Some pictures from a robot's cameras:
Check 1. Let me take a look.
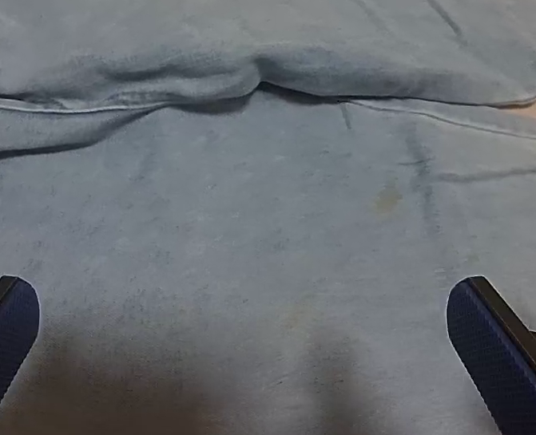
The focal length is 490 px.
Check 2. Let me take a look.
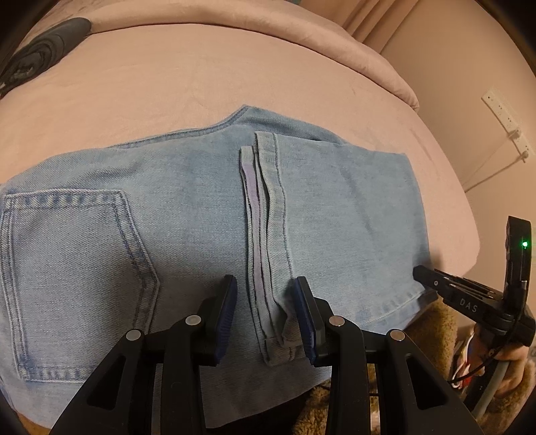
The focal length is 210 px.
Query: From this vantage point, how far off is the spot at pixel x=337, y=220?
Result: Estimated at 152 mm.
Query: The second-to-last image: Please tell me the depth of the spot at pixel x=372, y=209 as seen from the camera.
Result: Roughly 220 mm from the viewpoint.
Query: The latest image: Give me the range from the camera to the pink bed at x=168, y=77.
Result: Roughly 171 mm.
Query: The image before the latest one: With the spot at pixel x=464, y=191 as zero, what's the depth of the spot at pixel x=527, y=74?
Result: It's 52 mm deeper.
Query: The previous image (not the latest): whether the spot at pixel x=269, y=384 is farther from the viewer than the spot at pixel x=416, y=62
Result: nope
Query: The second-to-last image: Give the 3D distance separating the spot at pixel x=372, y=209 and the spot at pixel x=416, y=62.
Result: Looks like 91 mm.
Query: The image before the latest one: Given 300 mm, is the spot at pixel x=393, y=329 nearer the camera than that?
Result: yep
